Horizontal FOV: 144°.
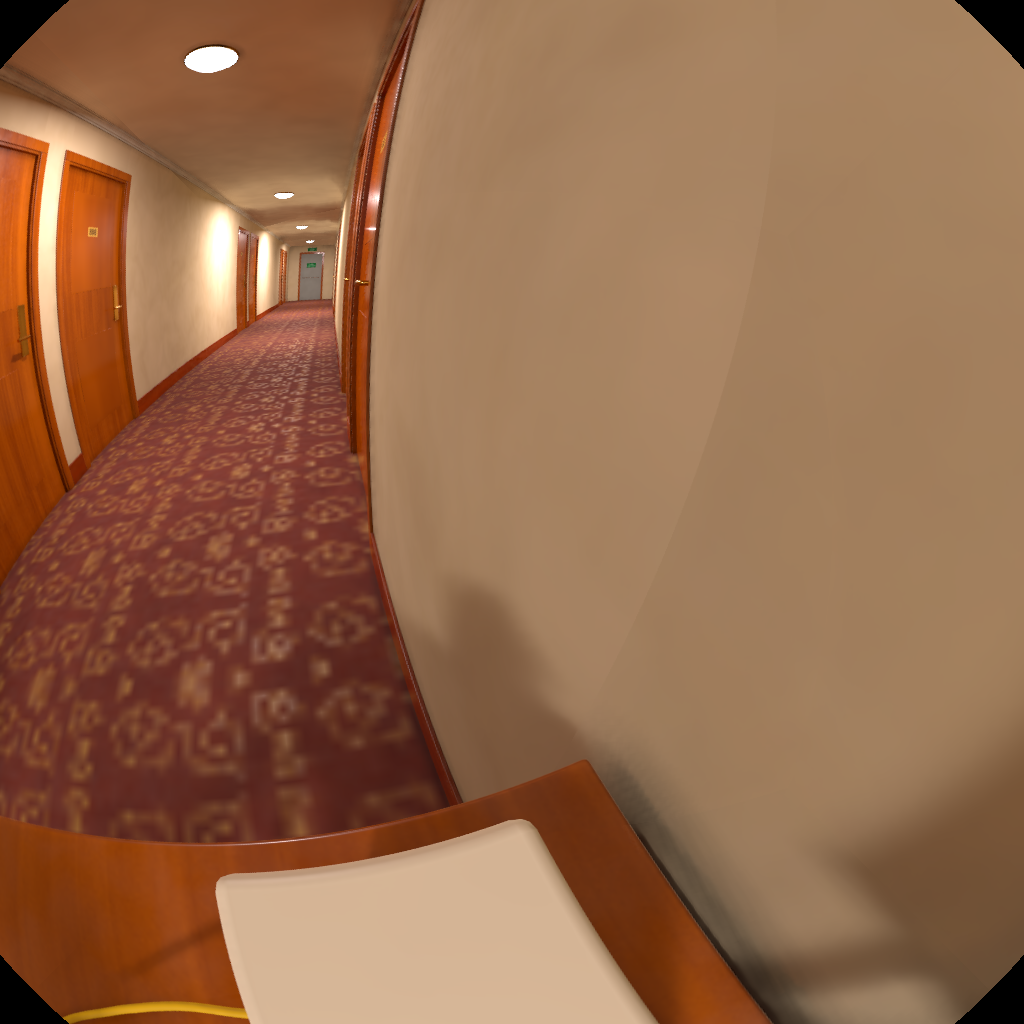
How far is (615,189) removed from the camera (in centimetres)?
15.9

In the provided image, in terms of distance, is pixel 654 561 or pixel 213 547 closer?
pixel 654 561

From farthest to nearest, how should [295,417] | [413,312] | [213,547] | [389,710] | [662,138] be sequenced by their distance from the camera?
[295,417]
[213,547]
[389,710]
[413,312]
[662,138]

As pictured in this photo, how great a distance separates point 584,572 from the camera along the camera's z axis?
235 millimetres

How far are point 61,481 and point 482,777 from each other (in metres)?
2.90

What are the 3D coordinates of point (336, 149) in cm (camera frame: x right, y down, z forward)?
(-175.6, -362.6, 266.3)

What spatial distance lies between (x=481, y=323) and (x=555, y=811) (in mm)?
365

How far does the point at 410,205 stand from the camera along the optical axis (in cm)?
56.6

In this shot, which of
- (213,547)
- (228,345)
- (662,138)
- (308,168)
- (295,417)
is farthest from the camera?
(228,345)

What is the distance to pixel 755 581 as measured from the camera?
130mm

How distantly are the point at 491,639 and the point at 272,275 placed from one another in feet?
45.15

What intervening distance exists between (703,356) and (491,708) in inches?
16.43

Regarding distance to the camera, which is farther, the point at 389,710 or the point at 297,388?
the point at 297,388

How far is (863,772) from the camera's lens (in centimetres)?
8.1

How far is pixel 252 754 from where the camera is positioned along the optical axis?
77.5 cm

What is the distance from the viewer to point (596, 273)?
18.7cm

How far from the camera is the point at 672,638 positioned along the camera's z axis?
172mm

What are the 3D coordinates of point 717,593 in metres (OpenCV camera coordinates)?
(0.082, 0.033, 0.147)

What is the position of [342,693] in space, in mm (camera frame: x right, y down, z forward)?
(-480, 513, 1008)

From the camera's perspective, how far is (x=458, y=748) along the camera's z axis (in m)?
0.64

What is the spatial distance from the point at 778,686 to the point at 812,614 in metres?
0.03

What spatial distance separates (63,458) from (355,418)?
2.01 meters

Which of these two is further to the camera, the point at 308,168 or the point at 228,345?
the point at 228,345
